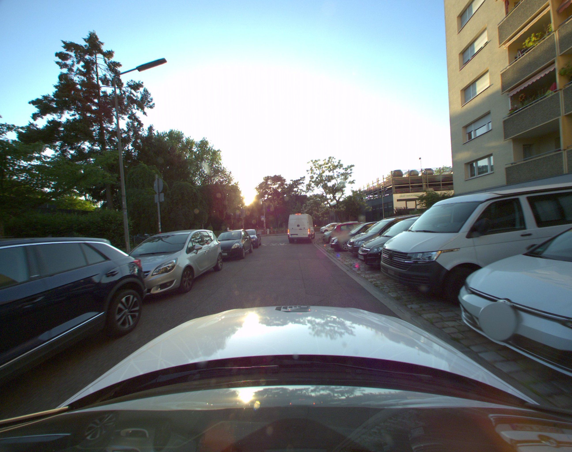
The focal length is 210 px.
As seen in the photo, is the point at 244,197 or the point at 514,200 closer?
the point at 514,200

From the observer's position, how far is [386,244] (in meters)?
5.08

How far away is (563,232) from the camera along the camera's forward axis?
3056mm

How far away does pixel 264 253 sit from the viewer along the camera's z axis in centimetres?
1287

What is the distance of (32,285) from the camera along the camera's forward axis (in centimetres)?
213

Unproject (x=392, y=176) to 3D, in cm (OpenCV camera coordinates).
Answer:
(1775, -831, 3725)

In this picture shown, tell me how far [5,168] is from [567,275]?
1450cm

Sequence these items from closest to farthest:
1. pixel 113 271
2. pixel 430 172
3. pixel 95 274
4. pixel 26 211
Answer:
pixel 95 274 → pixel 113 271 → pixel 26 211 → pixel 430 172

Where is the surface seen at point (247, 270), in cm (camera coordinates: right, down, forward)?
(-150, 162, 763)

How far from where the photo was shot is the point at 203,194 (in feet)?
61.2

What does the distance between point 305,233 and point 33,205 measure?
50.7 feet

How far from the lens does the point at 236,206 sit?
137 ft

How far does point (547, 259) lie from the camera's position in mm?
2698

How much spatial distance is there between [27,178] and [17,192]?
1162mm

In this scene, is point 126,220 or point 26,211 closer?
point 126,220

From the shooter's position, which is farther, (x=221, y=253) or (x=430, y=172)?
(x=430, y=172)

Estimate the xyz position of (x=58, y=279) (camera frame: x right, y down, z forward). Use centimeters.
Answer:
(-267, 62, 246)

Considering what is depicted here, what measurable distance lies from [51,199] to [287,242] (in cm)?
1558

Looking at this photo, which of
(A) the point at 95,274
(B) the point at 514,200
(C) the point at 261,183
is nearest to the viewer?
(A) the point at 95,274

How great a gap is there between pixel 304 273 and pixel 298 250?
6373 millimetres

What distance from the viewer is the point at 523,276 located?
7.90 ft

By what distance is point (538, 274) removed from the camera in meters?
2.37

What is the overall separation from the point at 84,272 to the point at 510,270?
537 centimetres
